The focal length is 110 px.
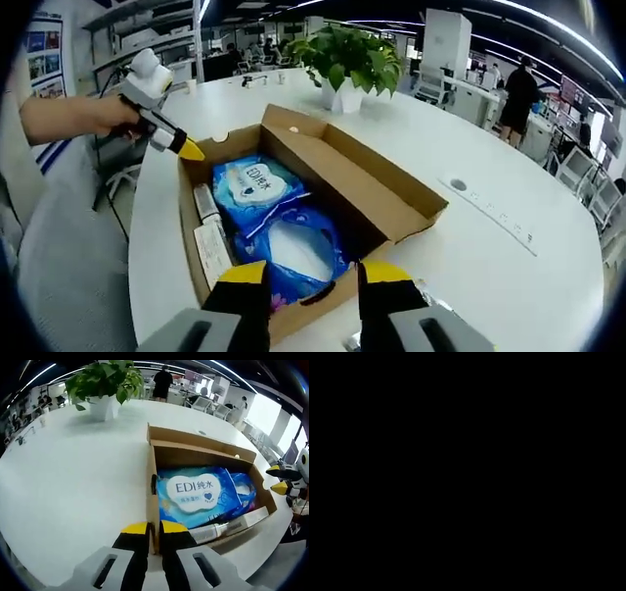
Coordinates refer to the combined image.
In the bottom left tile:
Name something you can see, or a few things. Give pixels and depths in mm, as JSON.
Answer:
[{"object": "white table", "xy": [64, 480], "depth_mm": 197}]

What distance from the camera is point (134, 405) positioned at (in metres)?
0.636

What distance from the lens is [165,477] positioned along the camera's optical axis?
0.204 metres

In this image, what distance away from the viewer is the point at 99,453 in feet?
0.891

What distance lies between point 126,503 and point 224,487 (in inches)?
7.85

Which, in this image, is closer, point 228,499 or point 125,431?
point 228,499

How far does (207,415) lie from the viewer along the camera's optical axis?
2.672 feet

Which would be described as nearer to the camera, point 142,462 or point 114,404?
point 142,462

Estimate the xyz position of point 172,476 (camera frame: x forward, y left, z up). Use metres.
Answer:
(0.204, -0.034, -0.002)

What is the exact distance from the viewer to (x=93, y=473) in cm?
22.7

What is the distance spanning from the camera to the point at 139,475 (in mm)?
243

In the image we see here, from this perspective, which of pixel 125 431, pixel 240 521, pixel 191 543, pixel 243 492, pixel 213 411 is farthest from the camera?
pixel 213 411

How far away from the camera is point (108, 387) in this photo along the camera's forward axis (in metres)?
0.274

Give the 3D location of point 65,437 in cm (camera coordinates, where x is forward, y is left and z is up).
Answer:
(30.6, 35.9, 14.9)

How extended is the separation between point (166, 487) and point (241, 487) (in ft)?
0.666

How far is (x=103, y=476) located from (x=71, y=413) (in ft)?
2.285

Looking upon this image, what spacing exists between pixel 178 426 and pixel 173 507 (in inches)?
16.38

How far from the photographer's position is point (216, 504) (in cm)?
17.3
